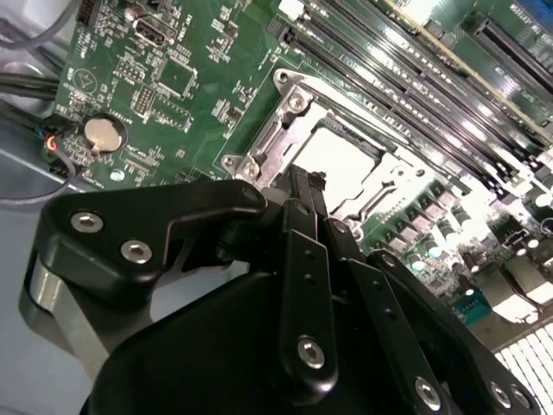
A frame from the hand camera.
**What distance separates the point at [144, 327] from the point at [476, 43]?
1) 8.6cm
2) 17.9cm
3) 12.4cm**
2)

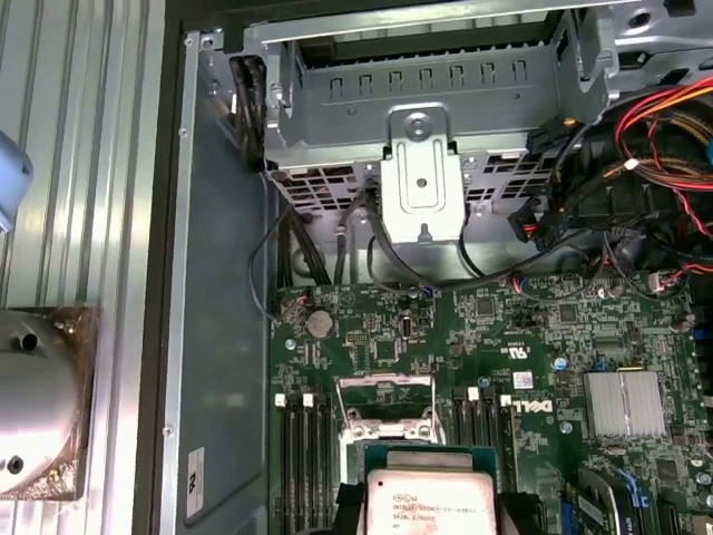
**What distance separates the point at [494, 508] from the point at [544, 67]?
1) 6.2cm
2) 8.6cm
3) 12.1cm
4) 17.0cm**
4)

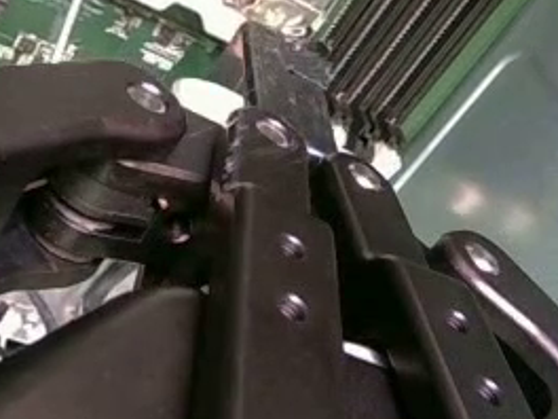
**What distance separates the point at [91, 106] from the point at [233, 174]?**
2.0cm.

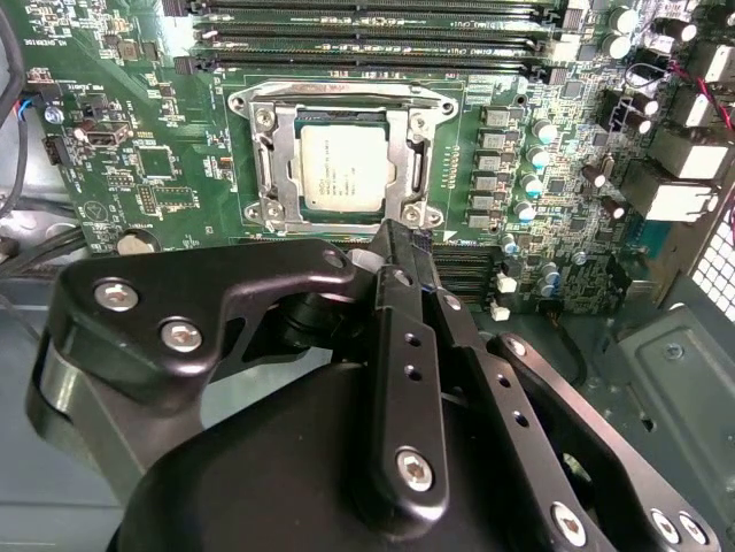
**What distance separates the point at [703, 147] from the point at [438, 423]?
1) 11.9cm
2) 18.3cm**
2)

